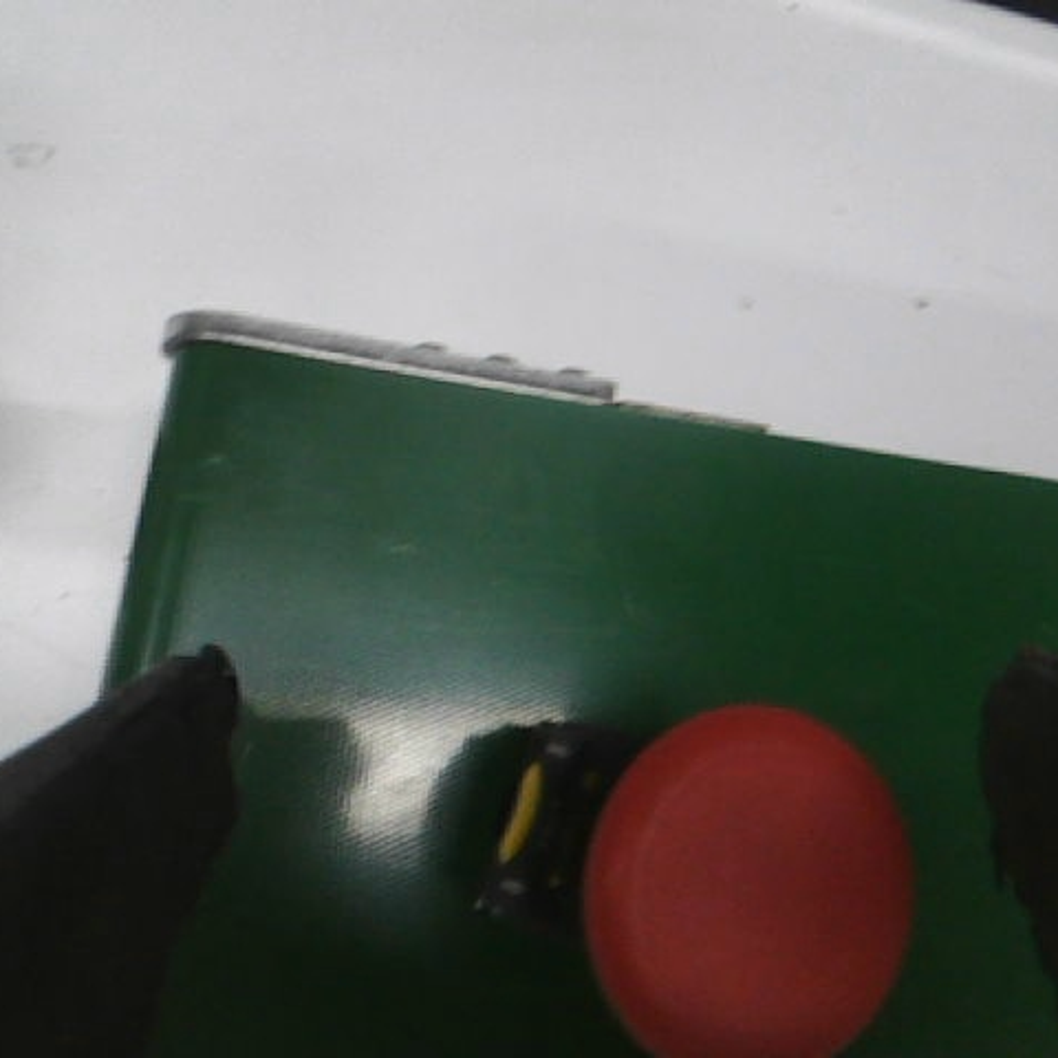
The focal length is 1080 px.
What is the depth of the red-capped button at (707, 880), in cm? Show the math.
Actual size ~ 4.1 cm
Edge pixels: (585, 880), (913, 880)
Size in the image = 913 - 585 = 328 px
Depth = focal length * actual size / size in the image = 1080 * 4.1 / 328 = 13.5 cm
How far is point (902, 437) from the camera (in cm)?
30.0
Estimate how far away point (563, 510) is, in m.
0.198
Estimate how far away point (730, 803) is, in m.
0.131
